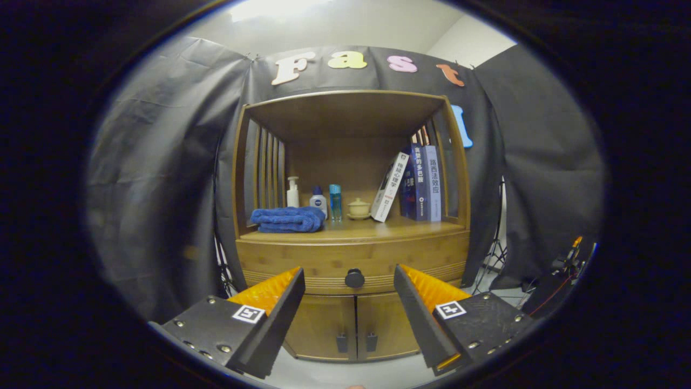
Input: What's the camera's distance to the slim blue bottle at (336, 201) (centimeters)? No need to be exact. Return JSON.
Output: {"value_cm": 62}
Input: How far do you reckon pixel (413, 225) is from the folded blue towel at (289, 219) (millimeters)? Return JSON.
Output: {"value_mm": 317}
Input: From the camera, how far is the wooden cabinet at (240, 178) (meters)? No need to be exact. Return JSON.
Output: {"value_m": 0.37}
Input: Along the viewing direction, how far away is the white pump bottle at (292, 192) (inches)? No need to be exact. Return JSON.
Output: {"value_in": 25}
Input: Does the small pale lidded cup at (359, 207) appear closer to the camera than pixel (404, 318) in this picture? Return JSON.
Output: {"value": false}
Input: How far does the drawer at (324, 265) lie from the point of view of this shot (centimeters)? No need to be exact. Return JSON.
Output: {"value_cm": 34}
